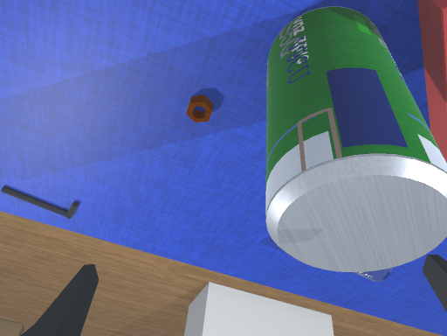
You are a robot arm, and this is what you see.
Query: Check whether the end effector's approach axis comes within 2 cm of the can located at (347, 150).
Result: no
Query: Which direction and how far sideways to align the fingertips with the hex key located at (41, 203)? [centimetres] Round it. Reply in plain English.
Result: It's 18 cm to the left.
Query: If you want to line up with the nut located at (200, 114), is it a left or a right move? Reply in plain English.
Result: Left, I think.
